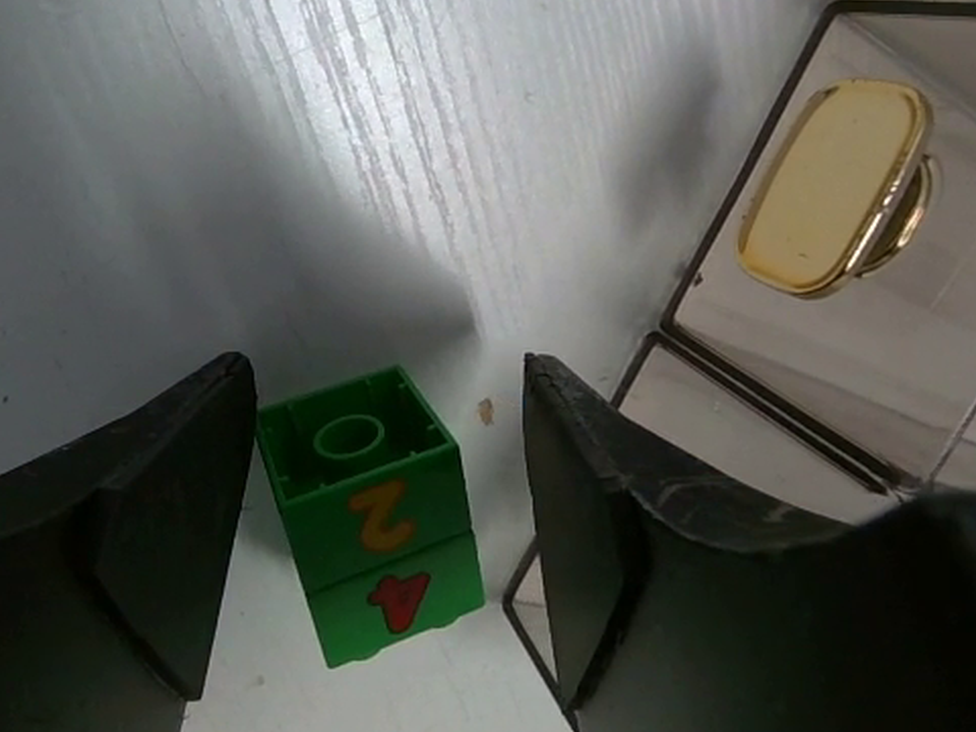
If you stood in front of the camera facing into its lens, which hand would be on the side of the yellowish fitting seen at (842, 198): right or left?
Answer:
left
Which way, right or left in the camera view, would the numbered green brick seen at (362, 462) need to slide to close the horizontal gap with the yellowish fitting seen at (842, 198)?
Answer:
right
